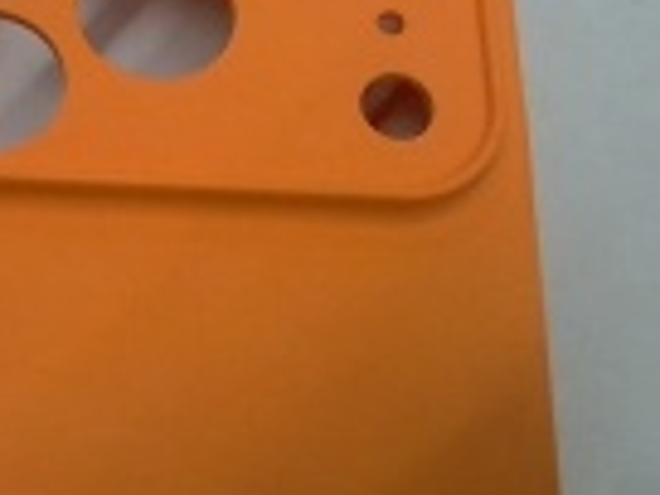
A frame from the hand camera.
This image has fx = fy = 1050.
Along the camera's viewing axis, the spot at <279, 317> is 4 inches out.
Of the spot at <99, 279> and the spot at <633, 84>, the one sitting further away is the spot at <633, 84>.
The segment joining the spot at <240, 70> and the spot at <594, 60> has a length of 2 inches.
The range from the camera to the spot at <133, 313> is 4 inches.
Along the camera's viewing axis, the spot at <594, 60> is 6 inches out.
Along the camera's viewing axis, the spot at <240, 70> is 5 inches out.
